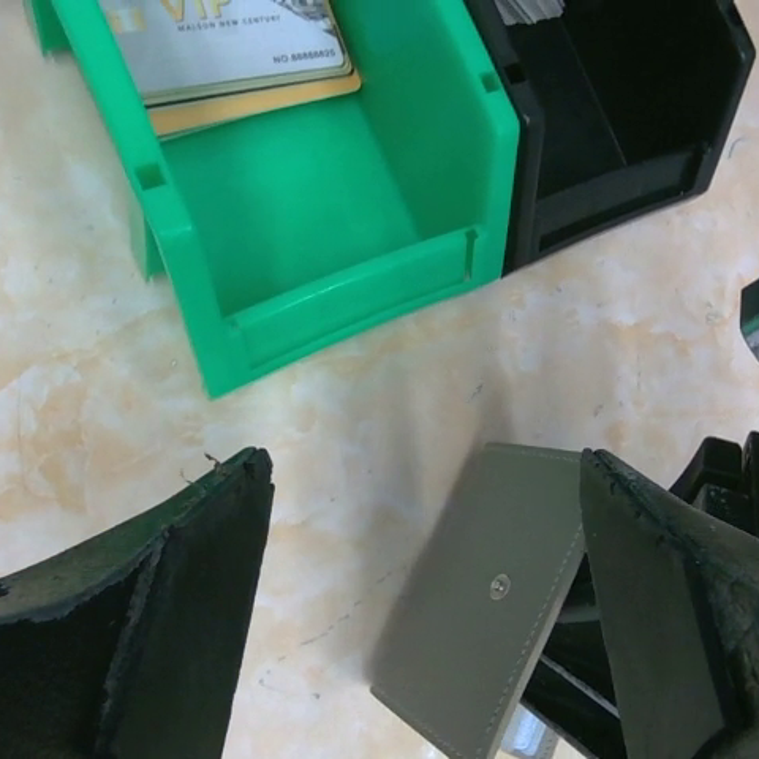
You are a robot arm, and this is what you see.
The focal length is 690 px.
For the black bin at (623, 75) to come late in a sideways sweep across the picture, which side should the sweep start on, left or right?
=> left
Panning which way, left or right, would be a mistake if you want the black bin at (623, 75) centred in the shot?
=> left
